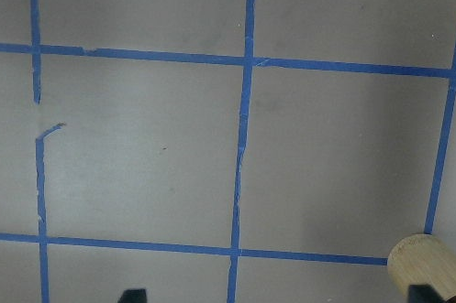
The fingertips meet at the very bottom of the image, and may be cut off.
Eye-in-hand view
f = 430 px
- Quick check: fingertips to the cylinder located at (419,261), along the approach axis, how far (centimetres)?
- 30.8 centimetres
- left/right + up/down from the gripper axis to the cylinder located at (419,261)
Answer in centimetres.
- 18.5 centimetres right and 11.0 centimetres down
